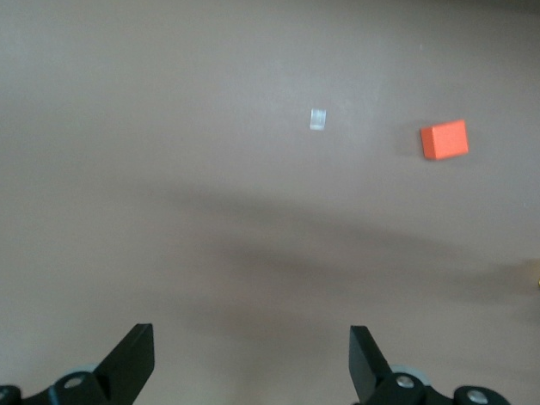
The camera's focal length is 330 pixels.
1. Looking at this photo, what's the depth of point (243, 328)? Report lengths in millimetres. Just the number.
637
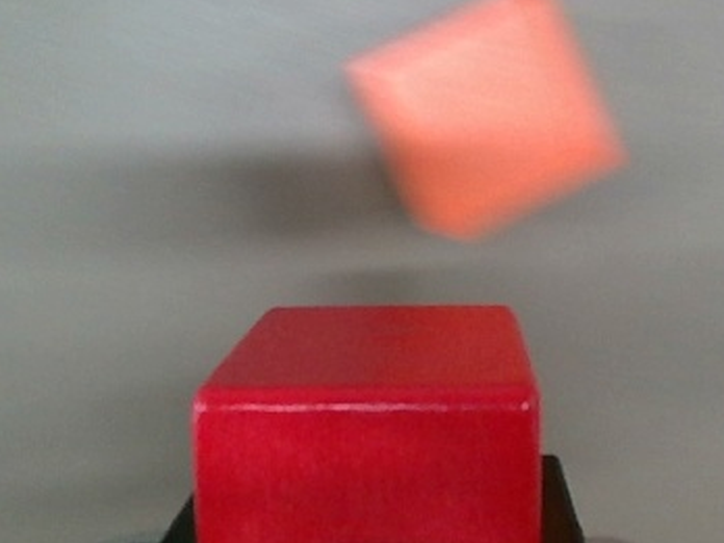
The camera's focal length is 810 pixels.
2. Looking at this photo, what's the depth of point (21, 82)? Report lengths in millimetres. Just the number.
245
